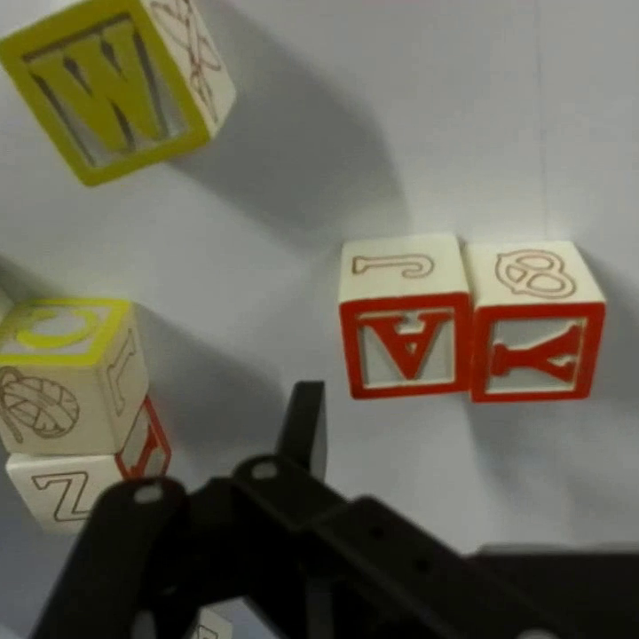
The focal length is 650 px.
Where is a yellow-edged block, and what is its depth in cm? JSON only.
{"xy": [59, 362], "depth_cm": 15.7}
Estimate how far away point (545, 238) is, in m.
0.172
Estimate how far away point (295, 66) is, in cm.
14.7
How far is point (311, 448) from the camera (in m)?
0.127
